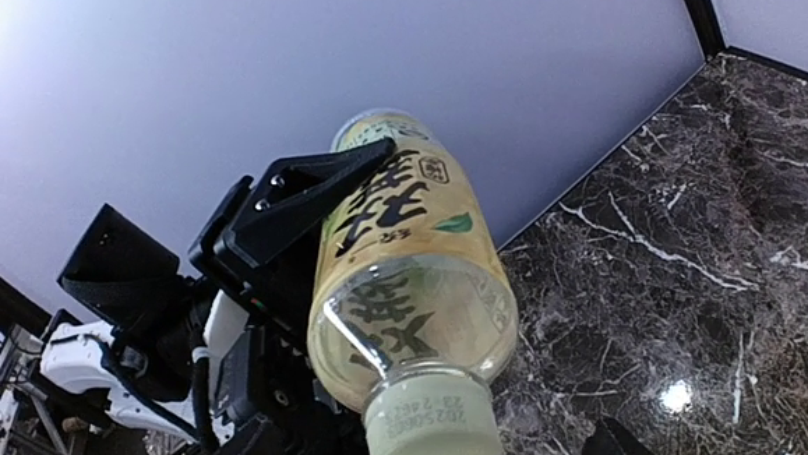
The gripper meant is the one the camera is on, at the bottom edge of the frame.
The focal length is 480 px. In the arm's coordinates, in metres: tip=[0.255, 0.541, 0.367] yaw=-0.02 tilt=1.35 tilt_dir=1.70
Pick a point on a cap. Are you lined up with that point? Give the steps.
Cap: pixel (433, 436)
Spot straight below the gripper: (435, 446)
Offset right in the picture: about 0.002 m
Offset up in the picture: about 0.000 m
Picture right, in the arm's axes = (cos(yaw), sin(yaw)) = (cos(-0.02), sin(-0.02)) = (1.000, -0.020)
Picture up, in the arm's axes = (-sin(yaw), cos(yaw)) = (0.020, 1.000)
Move = offset right * picture right + offset up * picture up = 0.002 * (1.000, -0.020) + 0.000 * (0.020, 1.000) = (0.002, 0.000) m
Goal = tip + move = (0.255, 0.541) + (0.002, 0.000) = (0.257, 0.541) m
Distance to move = sqrt(0.002^2 + 0.000^2) = 0.002 m
Lined up (within 0.02 m)? 0.002 < 0.02, so yes
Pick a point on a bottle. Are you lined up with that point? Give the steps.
Bottle: pixel (413, 314)
Spot straight below the gripper: (435, 446)
Offset right in the picture: about -0.005 m
Offset up in the picture: about 0.035 m
Picture right, in the arm's axes = (cos(yaw), sin(yaw)) = (cos(-0.02), sin(-0.02)) = (1.000, -0.020)
Picture up, in the arm's axes = (-sin(yaw), cos(yaw)) = (0.020, 1.000)
Move = offset right * picture right + offset up * picture up = -0.005 * (1.000, -0.020) + 0.035 * (0.020, 1.000) = (-0.004, 0.035) m
Goal = tip + move = (0.255, 0.541) + (-0.004, 0.035) = (0.251, 0.576) m
Distance to move = sqrt((-0.004)^2 + 0.035^2) = 0.035 m
Lined up (within 0.02 m)? 0.035 >= 0.02, so no
